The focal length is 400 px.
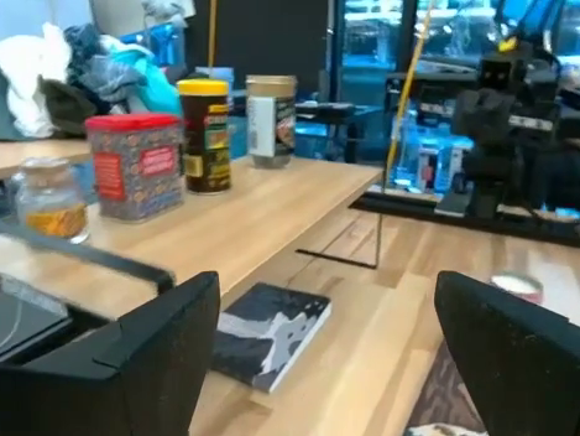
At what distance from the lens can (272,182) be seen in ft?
1.480

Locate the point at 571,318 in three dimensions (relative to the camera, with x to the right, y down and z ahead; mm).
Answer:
(329, 117, 460)

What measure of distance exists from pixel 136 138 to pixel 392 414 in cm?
29.7

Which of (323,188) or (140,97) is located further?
(140,97)

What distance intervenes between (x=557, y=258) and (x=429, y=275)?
0.741 feet

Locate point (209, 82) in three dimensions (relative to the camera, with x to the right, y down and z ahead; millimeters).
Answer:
(-73, -123, 365)

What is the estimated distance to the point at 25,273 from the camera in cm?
24.4

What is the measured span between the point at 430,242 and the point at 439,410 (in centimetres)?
37.6

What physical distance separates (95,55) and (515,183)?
1.154m

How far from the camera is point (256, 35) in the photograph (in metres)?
3.059

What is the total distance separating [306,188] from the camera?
42.7 cm

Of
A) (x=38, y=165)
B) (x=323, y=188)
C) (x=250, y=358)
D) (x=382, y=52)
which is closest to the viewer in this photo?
(x=38, y=165)

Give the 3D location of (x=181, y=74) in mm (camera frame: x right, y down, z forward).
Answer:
(-378, -495, 1390)

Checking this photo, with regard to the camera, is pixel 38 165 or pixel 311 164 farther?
pixel 311 164

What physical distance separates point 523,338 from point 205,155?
34.3 cm

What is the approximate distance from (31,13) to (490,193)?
13.116 feet

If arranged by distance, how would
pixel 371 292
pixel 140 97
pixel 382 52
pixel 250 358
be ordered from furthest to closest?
pixel 382 52, pixel 140 97, pixel 371 292, pixel 250 358

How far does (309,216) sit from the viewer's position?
0.349m

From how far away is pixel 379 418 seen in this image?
32.1 cm

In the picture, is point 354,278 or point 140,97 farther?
point 140,97

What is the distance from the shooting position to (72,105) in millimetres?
1131

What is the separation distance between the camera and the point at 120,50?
121.0cm

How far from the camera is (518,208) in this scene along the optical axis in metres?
0.766
